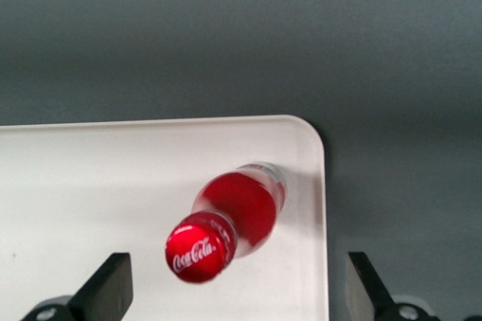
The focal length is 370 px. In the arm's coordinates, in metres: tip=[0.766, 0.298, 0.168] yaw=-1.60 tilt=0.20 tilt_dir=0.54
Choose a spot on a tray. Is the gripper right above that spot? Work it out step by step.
Tray: at (48, 199)
Spot straight below the gripper: (236, 257)
Error right in the image ≈ -0.219 m
Error up in the image ≈ 0.001 m
Image right, in the arm's axes = (cos(yaw), sin(yaw)) = (cos(-1.60), sin(-1.60)) = (-0.029, -1.000)
Image up, in the arm's axes = (-sin(yaw), cos(yaw)) = (1.000, -0.029)
Move = error right * image right + error up * image up = -0.219 * (-0.029, -1.000) + 0.001 * (1.000, -0.029) = (0.007, 0.219) m
Target = tip + move = (0.766, 0.298) + (0.007, 0.219) = (0.773, 0.517) m
Length of the move = sqrt(0.007^2 + 0.219^2) = 0.219 m
Lined up (within 0.02 m)? 0.219 >= 0.02, so no
